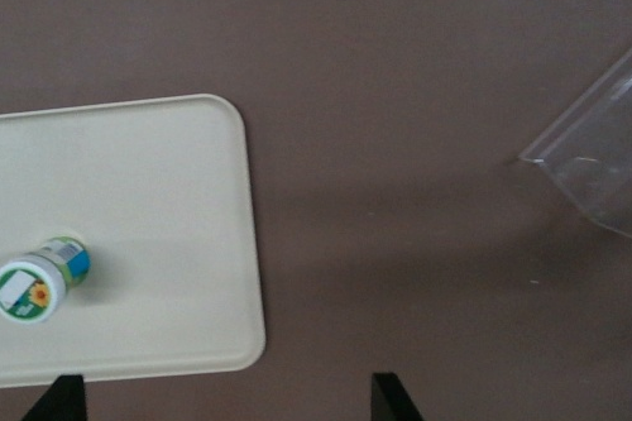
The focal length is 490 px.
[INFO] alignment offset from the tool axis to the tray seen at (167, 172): left: 3 inches and up: 2 inches
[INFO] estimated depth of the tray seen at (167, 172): 18 inches
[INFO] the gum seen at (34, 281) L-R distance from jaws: left: 7 inches
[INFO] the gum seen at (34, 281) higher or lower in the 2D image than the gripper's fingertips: higher
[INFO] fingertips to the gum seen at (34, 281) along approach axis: 9 inches
